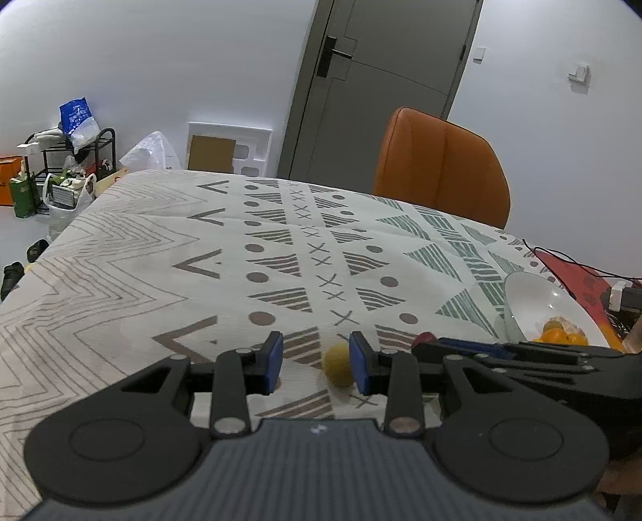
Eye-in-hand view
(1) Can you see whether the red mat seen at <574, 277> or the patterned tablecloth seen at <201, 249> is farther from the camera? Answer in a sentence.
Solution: From the camera's viewpoint, the farther of the red mat seen at <574, 277> and the patterned tablecloth seen at <201, 249> is the red mat.
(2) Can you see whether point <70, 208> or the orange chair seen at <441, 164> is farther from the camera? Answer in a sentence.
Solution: From the camera's viewpoint, the farther of point <70, 208> and the orange chair seen at <441, 164> is point <70, 208>.
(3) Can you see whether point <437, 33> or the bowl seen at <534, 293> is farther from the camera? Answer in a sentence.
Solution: From the camera's viewpoint, the farther of point <437, 33> and the bowl seen at <534, 293> is point <437, 33>.
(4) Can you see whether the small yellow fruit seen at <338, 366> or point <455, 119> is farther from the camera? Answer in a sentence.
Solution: From the camera's viewpoint, the farther of the small yellow fruit seen at <338, 366> and point <455, 119> is point <455, 119>.
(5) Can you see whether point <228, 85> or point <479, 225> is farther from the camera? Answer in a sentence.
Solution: From the camera's viewpoint, the farther of point <228, 85> and point <479, 225> is point <228, 85>.
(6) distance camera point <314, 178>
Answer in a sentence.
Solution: Seen from the camera, point <314, 178> lies at a depth of 164.9 centimeters.
